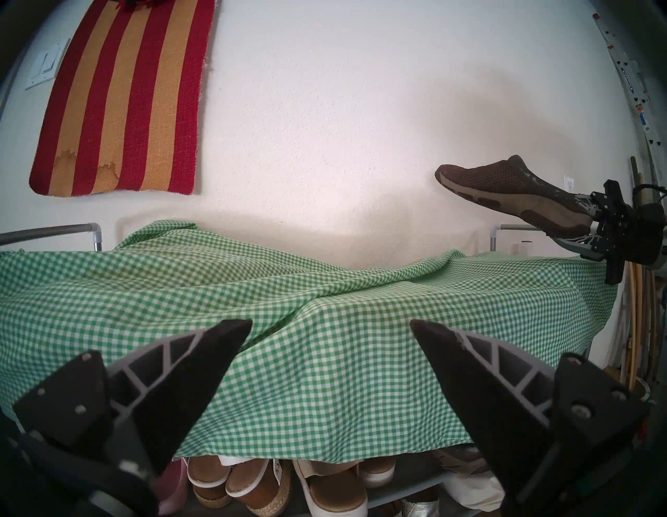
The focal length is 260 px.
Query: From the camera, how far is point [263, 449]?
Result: 17.8 centimeters.
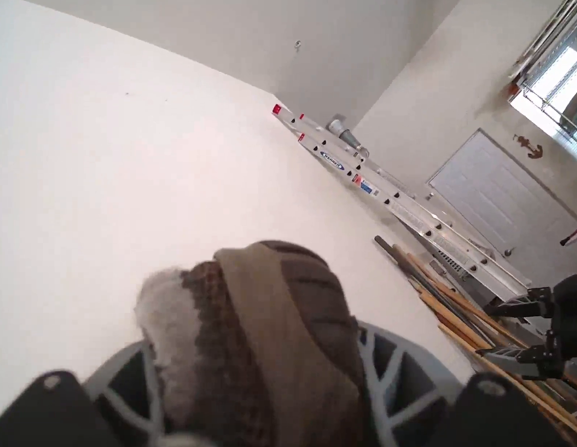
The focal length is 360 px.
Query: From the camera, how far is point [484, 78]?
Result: 363.1 centimeters.
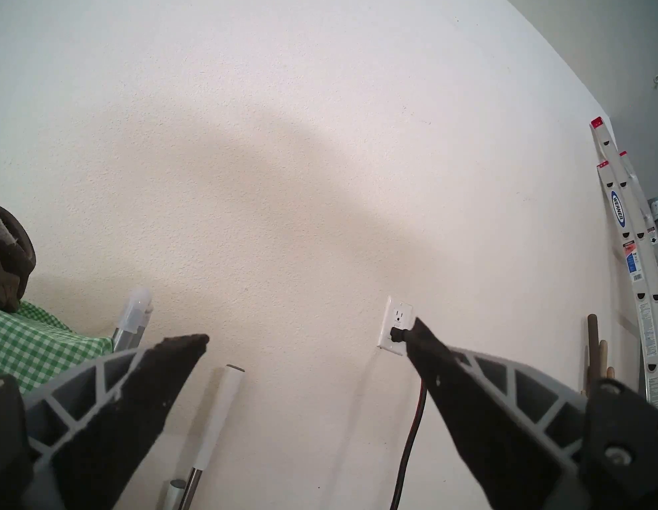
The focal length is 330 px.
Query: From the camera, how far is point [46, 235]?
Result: 42.7 centimeters.
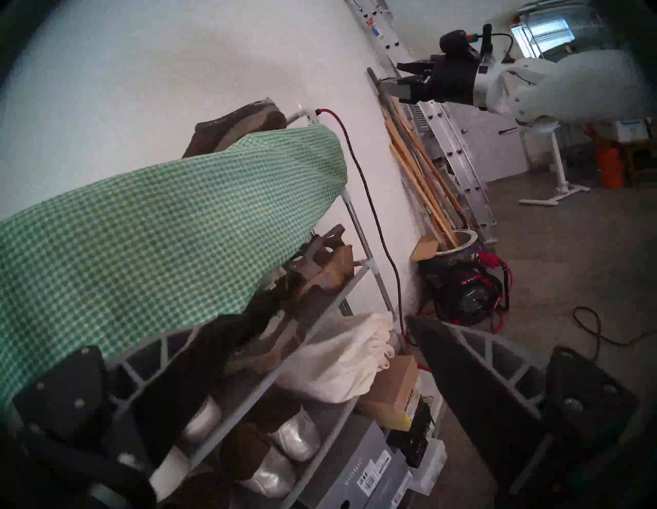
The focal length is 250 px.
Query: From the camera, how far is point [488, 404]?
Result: 6.3 centimeters.
